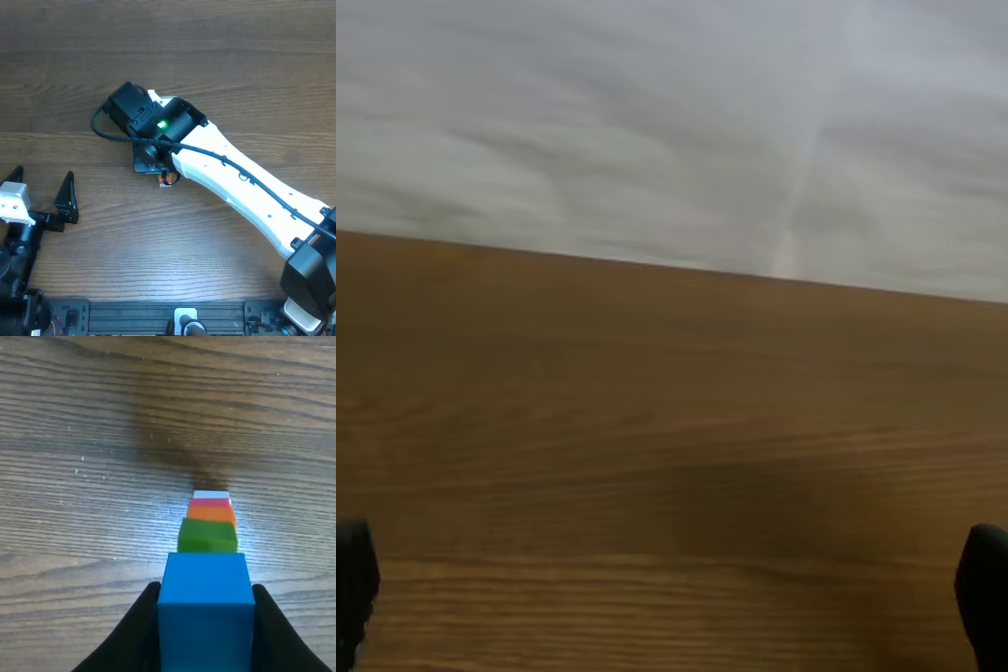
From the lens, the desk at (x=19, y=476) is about 24.4 cm away.
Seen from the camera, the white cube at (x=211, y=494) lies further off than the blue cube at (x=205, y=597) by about 13.0 cm.
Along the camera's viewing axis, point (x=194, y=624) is 8.6 cm out.
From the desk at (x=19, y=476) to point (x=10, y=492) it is 1.5 cm.
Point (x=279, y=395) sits 20.5 cm from the camera.
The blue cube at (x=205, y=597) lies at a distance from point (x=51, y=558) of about 20.1 cm.
